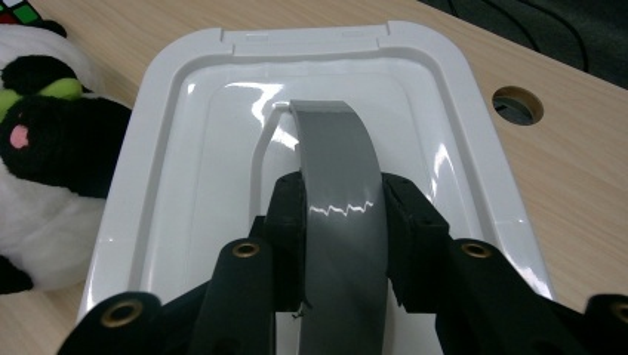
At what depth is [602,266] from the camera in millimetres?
246

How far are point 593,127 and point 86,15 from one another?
56.6cm

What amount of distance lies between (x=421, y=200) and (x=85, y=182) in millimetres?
190

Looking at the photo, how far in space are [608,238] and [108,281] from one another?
34.1 cm

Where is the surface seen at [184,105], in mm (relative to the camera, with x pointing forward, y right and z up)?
(167, -67, 37)

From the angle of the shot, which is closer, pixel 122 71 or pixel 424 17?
pixel 122 71

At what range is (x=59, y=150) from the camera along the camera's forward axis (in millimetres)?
156

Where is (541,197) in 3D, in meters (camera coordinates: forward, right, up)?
(0.275, 0.196, -0.017)

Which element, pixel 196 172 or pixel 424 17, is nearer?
pixel 196 172

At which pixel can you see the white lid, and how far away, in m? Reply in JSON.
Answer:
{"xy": [184, 161], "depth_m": 0.154}

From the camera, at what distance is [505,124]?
1.014ft

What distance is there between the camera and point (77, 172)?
17.6cm

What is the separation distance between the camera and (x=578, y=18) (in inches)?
51.22

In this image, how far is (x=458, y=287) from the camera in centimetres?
6.2

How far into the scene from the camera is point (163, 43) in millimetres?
360

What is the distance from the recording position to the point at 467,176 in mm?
144

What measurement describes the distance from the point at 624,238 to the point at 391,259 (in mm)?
290

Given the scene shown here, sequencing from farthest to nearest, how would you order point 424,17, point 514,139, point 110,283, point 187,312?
point 424,17
point 514,139
point 110,283
point 187,312
